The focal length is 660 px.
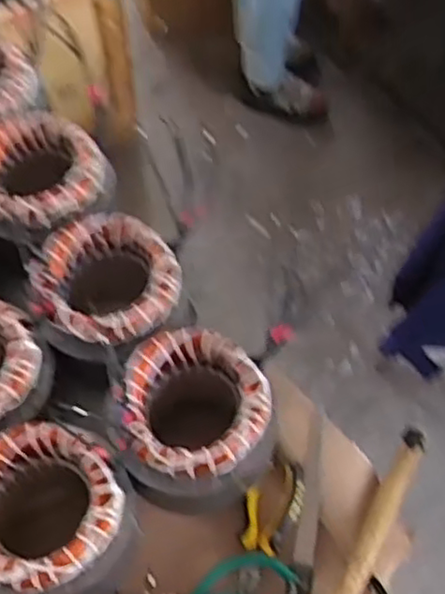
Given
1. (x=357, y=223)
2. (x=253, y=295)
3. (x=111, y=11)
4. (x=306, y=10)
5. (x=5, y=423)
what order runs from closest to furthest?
(x=5, y=423) < (x=111, y=11) < (x=253, y=295) < (x=357, y=223) < (x=306, y=10)

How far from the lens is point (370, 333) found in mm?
1977

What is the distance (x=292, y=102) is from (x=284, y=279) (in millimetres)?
684

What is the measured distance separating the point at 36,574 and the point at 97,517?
0.201 ft

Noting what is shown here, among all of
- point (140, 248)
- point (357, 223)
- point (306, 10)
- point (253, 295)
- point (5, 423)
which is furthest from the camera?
point (306, 10)

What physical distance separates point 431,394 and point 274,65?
114.6 cm

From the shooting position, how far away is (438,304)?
1.373 metres

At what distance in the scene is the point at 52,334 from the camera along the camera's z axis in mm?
624

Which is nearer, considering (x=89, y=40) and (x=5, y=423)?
(x=5, y=423)

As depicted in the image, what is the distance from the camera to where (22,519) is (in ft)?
2.055

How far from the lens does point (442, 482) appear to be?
1.781m

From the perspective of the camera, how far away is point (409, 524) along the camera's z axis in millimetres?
1797

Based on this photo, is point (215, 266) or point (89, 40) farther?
point (215, 266)

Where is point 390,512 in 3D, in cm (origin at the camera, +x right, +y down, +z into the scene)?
(17.1, 21.9, 64.7)

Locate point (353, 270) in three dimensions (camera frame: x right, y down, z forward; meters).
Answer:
(0.412, -0.083, 2.064)

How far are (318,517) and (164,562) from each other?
0.519 feet

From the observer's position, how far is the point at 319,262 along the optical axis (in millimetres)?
1998

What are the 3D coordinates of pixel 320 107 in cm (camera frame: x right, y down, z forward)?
(37.3, -70.9, 254.0)

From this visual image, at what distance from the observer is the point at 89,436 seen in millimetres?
567

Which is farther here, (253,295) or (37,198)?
(253,295)

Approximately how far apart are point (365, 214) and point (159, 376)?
1.763 m

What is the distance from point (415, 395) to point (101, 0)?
4.400 ft

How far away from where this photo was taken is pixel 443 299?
135.6cm
